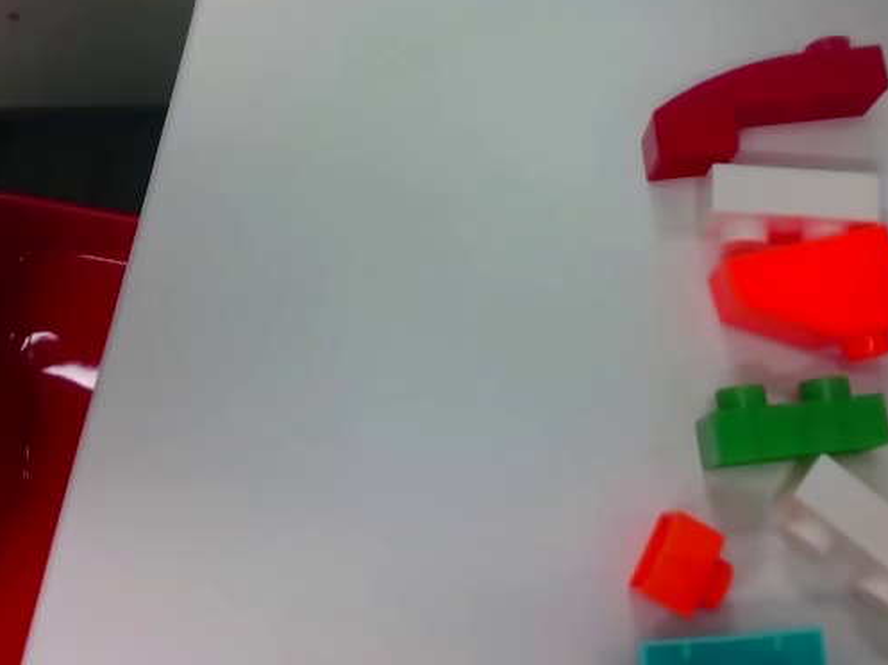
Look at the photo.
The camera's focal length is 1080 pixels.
Prompt: To drag a cursor across this photo from the orange-red block at (681, 574) to the curved red block at (824, 83), which way would you move the mouse, right or left?
Response: right

Prompt: If the camera image were flipped horizontally, on which side of the curved red block at (824, 83) would the orange-red block at (681, 574) appear, right or left?
Response: right

